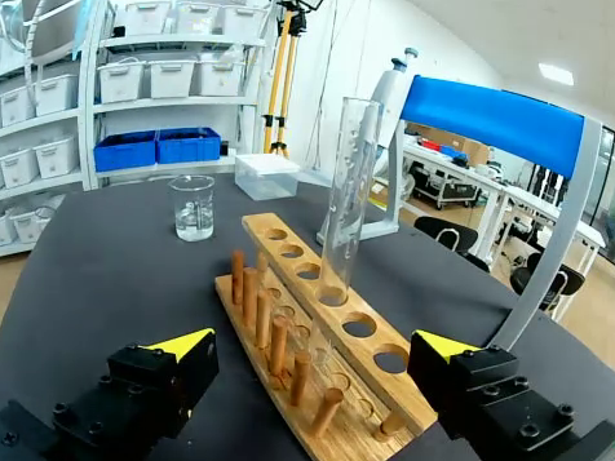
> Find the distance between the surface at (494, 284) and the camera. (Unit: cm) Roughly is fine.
36
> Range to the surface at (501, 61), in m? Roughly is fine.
3.18
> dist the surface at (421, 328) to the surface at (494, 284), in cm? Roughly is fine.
20
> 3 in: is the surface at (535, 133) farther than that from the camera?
yes
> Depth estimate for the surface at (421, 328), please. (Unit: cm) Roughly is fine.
27
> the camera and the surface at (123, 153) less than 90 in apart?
yes
